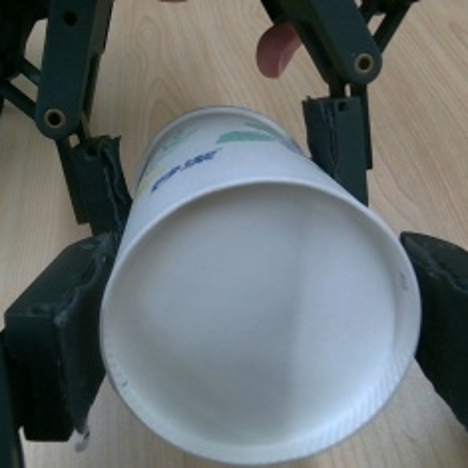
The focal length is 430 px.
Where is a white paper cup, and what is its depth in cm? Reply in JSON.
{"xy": [259, 327], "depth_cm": 7.4}
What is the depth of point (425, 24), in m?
0.32
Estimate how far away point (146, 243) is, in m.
0.07
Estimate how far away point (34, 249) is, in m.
0.25
